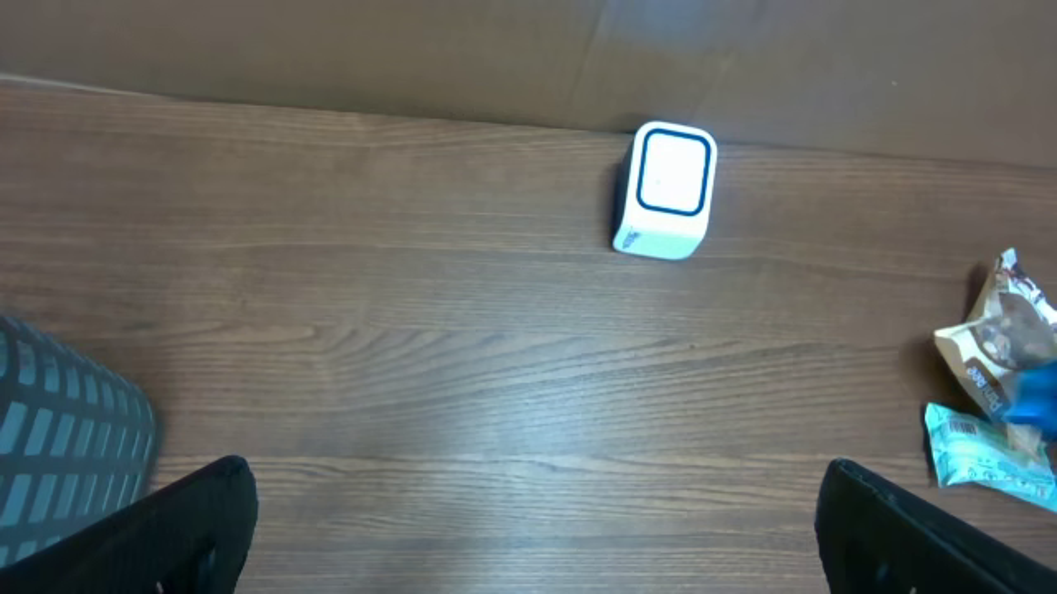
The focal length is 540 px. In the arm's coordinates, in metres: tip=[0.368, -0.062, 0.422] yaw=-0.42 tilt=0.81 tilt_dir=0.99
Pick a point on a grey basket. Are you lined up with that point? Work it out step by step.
Grey basket: at (78, 426)
Going straight down, the gripper lands at: (451, 488)
Error right in the picture ≈ -0.239 m
Error up in the picture ≈ 0.033 m
Picture right, in the arm's axes = (cos(yaw), sin(yaw)) = (cos(-0.42), sin(-0.42)) = (0.913, -0.408)
Picture up, in the arm's axes = (-sin(yaw), cos(yaw)) = (0.408, 0.913)
Move = error right * picture right + error up * picture up = -0.239 * (0.913, -0.408) + 0.033 * (0.408, 0.913) = (-0.205, 0.128) m
New position = tip + move = (0.368, -0.062) + (-0.205, 0.128) = (0.163, 0.066) m
Length of the move = sqrt((-0.205)^2 + 0.128^2) = 0.242 m
Lined up (within 0.02 m)? 0.242 >= 0.02, so no
